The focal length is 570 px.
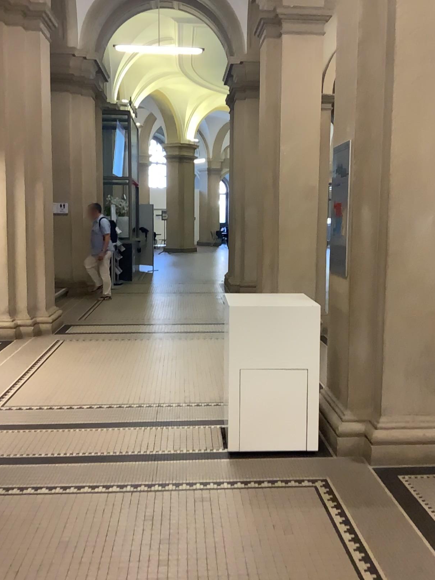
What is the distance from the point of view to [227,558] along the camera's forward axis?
106 inches

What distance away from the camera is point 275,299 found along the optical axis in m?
3.75

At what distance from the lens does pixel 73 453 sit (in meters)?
3.83

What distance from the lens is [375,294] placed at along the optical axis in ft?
12.2

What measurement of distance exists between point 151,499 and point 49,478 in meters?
0.68

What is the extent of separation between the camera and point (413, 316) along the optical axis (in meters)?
3.68

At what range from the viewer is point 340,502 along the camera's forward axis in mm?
3203

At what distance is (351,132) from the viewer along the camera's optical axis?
12.1 feet

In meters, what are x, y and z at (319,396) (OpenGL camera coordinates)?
(0.73, -0.76, -4.13)

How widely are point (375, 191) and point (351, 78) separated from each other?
767 mm

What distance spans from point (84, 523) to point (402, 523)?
5.30ft

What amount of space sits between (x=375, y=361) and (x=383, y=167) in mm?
1254

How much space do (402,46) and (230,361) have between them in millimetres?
2256

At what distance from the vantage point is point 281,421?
3.81 metres

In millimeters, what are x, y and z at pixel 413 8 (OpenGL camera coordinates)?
(1205, 1728, -3436)

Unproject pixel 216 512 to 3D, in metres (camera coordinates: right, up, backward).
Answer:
(0.00, -1.17, -3.08)

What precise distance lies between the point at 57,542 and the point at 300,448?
64.1 inches

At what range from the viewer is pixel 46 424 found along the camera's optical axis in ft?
14.2
